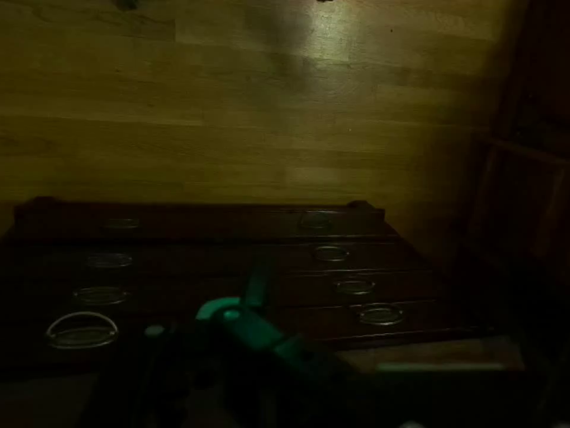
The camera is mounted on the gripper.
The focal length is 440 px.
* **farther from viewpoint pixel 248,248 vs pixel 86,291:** pixel 248,248
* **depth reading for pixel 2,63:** 117 cm
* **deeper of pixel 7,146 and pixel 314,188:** pixel 314,188
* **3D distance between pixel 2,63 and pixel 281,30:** 74 cm
